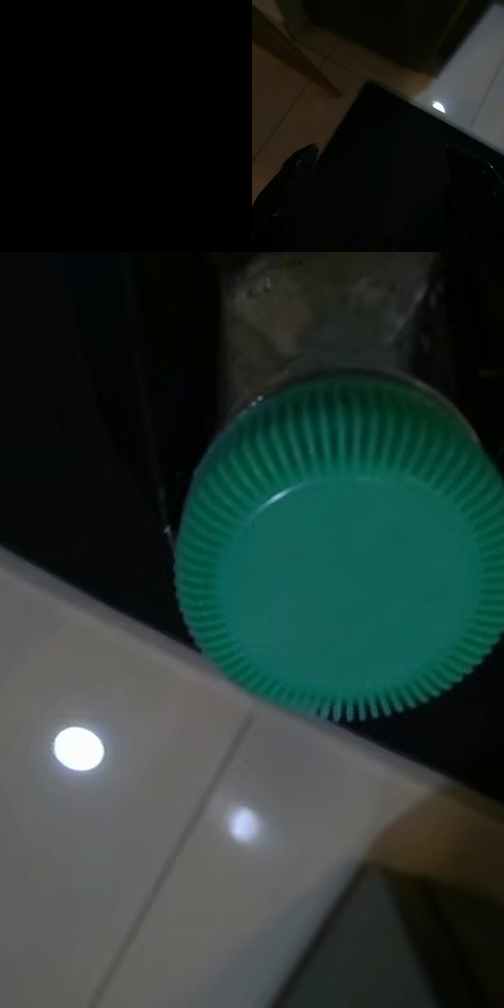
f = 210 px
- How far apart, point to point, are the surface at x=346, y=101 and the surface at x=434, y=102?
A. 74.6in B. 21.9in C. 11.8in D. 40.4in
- C. 11.8in
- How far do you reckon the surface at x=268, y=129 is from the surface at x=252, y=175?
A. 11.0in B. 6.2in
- B. 6.2in
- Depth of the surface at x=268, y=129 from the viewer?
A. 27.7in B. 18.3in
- A. 27.7in
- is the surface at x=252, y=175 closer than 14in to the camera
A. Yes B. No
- B. No
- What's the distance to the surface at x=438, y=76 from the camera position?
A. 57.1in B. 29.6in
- B. 29.6in
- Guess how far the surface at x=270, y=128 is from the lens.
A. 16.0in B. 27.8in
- B. 27.8in
